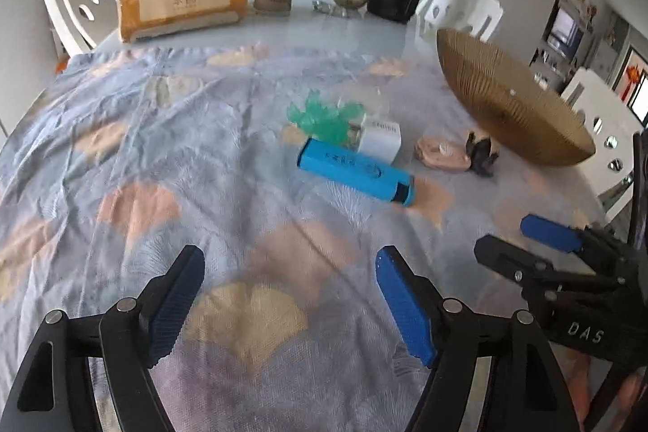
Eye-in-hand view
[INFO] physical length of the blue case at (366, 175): 8.1 centimetres
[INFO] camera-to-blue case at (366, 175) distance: 17.4 centimetres
